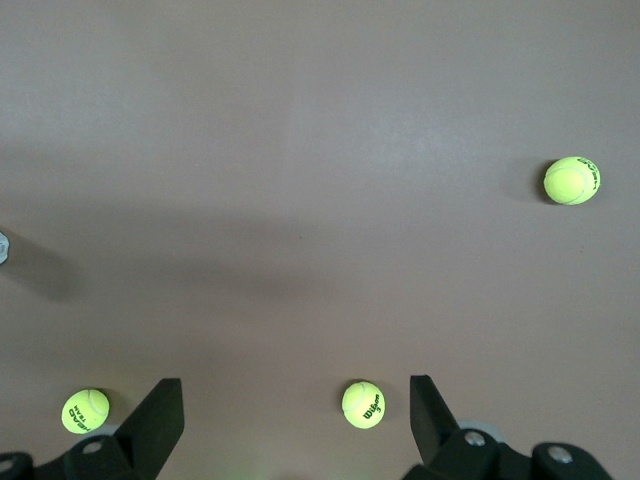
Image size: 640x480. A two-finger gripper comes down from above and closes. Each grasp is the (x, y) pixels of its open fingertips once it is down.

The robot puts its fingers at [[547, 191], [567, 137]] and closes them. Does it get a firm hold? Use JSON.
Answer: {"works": false, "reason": "slips"}

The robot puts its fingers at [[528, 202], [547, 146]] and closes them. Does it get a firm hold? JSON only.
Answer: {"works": false, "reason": "misses"}

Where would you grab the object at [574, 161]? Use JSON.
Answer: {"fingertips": [[563, 211], [571, 149]]}

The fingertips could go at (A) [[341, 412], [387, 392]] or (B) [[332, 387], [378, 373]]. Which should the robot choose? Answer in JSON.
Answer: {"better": "A", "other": "misses"}

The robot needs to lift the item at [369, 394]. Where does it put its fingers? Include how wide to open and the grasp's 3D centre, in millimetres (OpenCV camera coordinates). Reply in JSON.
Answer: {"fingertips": [[336, 403], [389, 399]], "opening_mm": 84, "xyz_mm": [65, 256, 617]}

